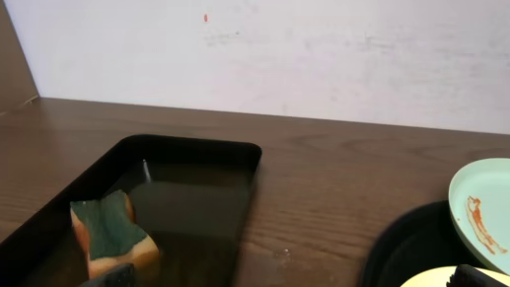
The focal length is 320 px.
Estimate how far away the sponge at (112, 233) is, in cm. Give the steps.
True span ≈ 6.1 cm
Opposite edges: (79, 242), (139, 227)
Apparent span = √((139 - 79)² + (242 - 227)²) = 62 px
Depth = focal length × true span / apparent span = 320 × 6.1 / 62 = 31.5 cm
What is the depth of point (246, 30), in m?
0.539
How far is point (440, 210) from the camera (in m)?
0.369
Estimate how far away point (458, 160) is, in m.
0.510
